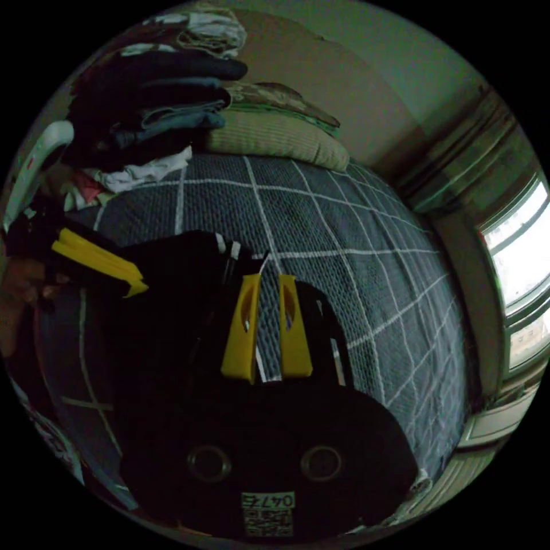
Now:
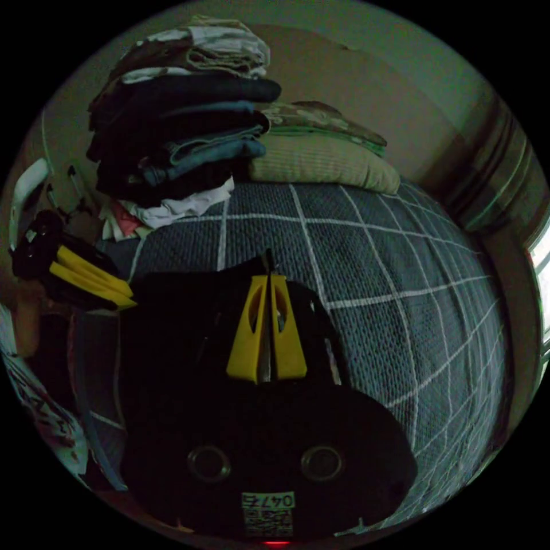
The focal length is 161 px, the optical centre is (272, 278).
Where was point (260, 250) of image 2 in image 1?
[215, 209]
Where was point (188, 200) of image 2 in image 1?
[149, 166]
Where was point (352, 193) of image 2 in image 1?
[302, 167]
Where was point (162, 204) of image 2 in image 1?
[125, 170]
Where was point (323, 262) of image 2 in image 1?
[273, 221]
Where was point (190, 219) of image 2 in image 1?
[149, 185]
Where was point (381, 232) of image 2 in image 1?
[328, 201]
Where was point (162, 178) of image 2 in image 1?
[131, 141]
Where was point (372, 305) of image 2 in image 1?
[318, 258]
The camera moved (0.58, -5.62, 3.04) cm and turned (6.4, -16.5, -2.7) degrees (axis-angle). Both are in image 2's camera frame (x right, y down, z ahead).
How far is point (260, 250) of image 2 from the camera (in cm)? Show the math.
In image 1: (215, 209)
Lens distortion: too large to triangulate
Depth ≈ 31.9 cm
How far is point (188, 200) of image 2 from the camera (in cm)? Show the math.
In image 1: (149, 166)
Lens distortion: too large to triangulate
Depth ≈ 31.0 cm
